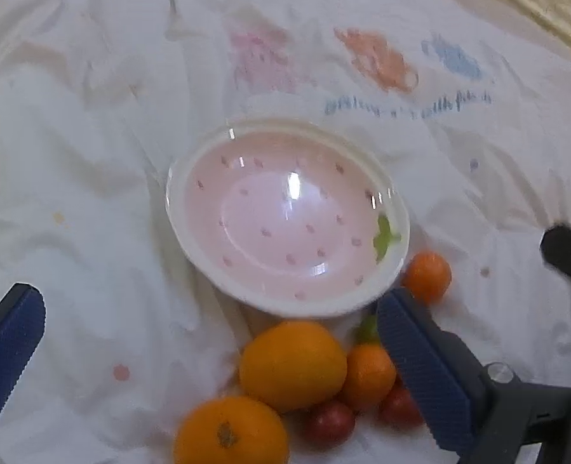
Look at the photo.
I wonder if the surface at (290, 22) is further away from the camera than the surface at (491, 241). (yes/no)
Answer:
Yes
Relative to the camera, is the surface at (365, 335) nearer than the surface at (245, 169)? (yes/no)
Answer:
Yes
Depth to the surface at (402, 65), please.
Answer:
Around 487 millimeters
